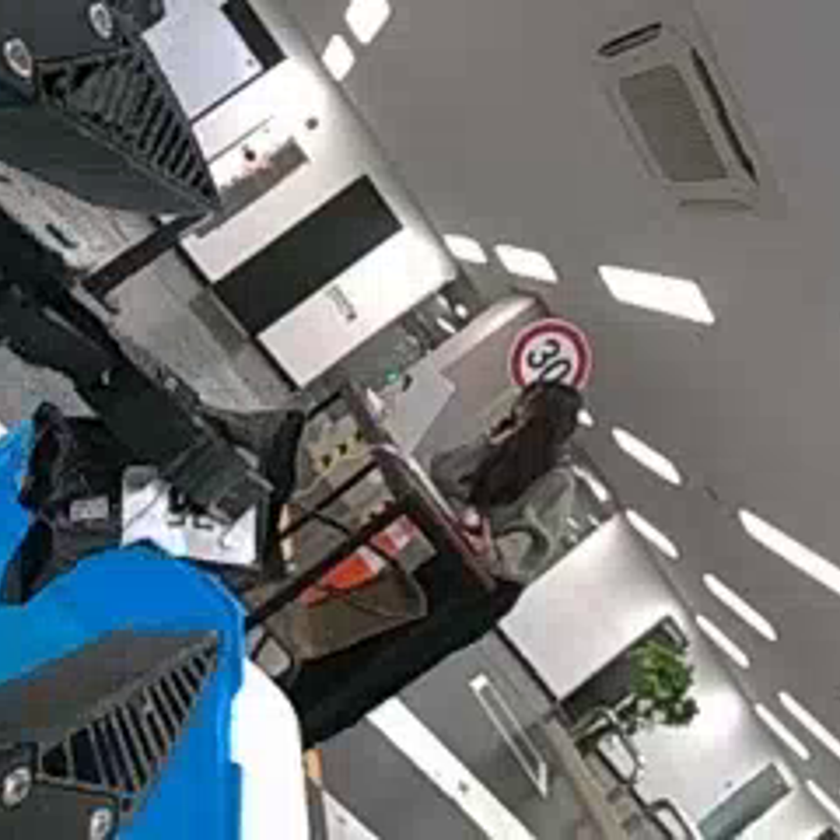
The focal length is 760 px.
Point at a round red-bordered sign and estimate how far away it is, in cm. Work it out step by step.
Pixel: (551, 348)
Endpoints: (512, 353), (589, 353)
Span in pixels = 589 - 512 = 77 px
Physical span ~ 38.7 cm
Depth = focal length * physical span / span in pixels = 760 * 38.7 / 77 = 382.0 cm
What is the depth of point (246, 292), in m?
7.060
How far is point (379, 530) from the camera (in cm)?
176.3
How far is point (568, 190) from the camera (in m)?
4.466
